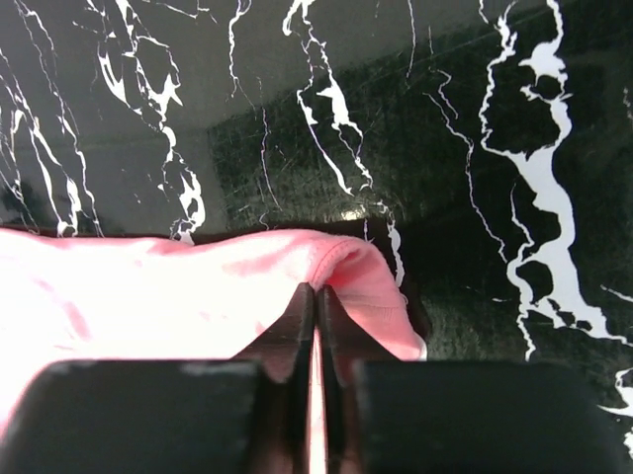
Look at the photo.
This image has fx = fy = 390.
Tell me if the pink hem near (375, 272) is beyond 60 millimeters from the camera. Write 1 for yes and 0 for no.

1

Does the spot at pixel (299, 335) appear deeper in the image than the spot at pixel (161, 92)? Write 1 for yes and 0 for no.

0

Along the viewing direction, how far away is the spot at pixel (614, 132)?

104 millimeters

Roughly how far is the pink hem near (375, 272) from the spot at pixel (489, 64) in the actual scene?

77 millimeters

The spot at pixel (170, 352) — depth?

230 millimeters

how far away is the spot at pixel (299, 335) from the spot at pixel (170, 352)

166 millimeters

